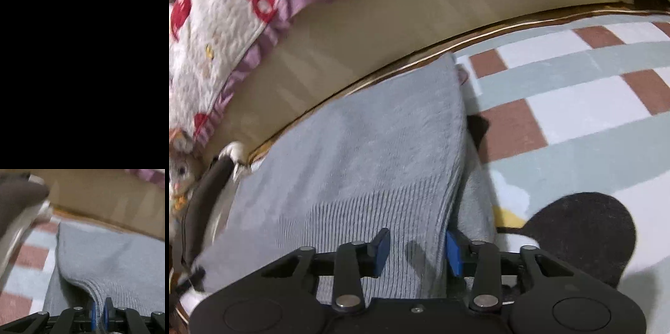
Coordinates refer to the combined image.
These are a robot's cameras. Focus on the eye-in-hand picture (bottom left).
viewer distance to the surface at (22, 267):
28.1 centimetres.
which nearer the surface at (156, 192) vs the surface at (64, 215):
The surface at (156, 192).
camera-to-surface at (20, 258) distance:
29.6 centimetres.
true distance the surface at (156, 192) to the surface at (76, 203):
26.1 centimetres.
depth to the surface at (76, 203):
52.2 centimetres.
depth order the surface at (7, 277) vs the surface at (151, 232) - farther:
The surface at (151, 232).
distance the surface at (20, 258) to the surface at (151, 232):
45.0 centimetres.
